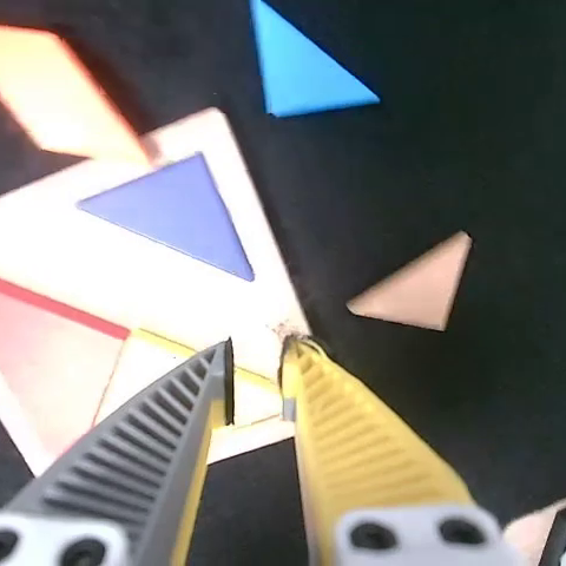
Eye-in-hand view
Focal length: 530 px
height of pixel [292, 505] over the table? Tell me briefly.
It's 0.0 in up.

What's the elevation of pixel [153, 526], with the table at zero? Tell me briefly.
It's 4.7 in up.

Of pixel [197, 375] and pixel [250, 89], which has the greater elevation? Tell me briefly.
Pixel [197, 375] is higher.

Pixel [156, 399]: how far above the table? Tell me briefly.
Its height is 3.4 in.

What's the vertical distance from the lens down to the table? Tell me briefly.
The camera is at 7.0 in.

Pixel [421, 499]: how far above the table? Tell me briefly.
Its height is 4.5 in.

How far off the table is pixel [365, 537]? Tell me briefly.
Its height is 4.8 in.

